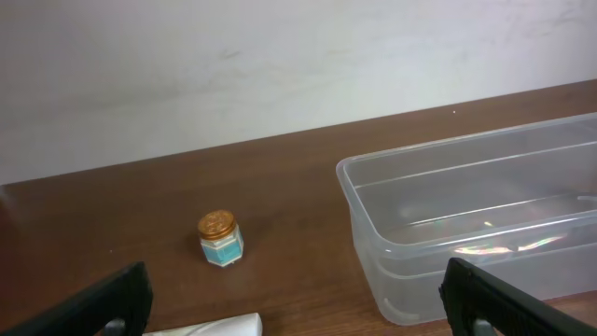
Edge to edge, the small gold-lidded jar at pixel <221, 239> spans 0.041 m.
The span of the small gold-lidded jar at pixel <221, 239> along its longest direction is 0.060 m.
